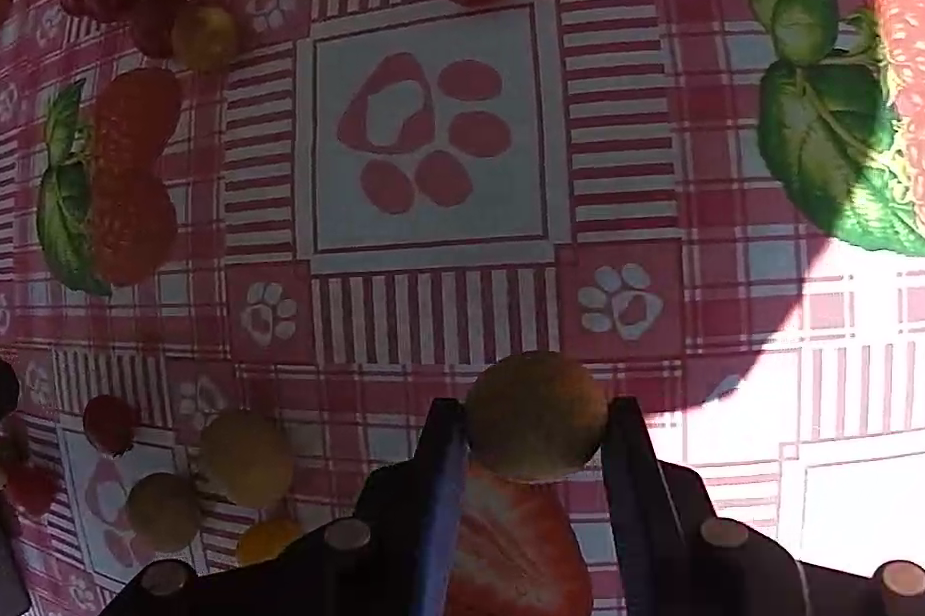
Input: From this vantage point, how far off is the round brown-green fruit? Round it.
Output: 11 cm.
